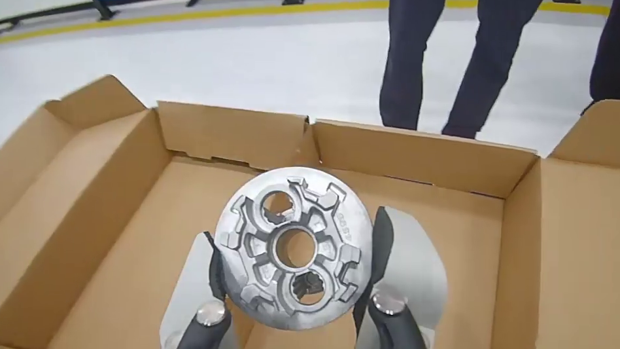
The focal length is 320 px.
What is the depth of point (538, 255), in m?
0.235
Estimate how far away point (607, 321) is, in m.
0.200
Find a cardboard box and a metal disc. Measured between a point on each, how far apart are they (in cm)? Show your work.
Cardboard box: at (585, 300), depth ≈ 21.0 cm
Metal disc: at (350, 231), depth ≈ 10.9 cm
Difference in the image plane ≈ 18.7 cm
Depth difference = 21.0 - 10.9 = 10.1 cm
Straight-line distance = √(difference in the image plane² + depth difference²) = √(18.7² + 10.1²) = 21.3 cm
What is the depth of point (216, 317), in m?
0.084
